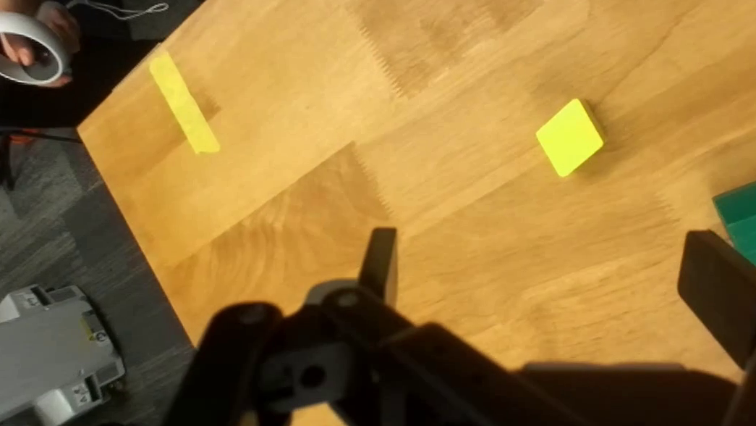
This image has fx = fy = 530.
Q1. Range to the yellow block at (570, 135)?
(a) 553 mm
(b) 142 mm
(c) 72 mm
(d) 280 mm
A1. (d) 280 mm

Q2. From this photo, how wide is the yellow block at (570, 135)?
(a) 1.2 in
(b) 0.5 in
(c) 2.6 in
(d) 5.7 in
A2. (a) 1.2 in

